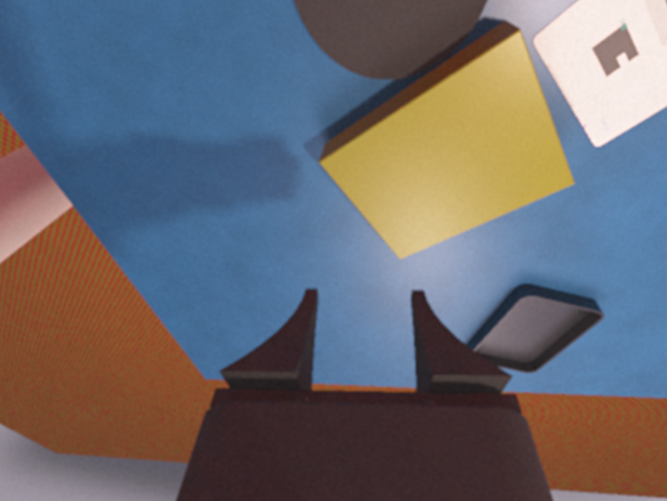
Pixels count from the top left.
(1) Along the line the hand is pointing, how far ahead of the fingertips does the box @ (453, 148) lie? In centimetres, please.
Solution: 10.0 cm.
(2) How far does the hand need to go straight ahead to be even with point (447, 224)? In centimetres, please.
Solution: 9.7 cm.
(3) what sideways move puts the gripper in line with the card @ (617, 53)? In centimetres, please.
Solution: Right by 13.7 cm.
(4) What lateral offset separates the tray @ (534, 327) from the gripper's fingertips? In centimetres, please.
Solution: Right by 17.7 cm.
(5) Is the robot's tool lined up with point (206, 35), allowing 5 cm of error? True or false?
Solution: False.
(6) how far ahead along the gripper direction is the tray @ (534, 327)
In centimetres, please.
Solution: 10.9 cm.
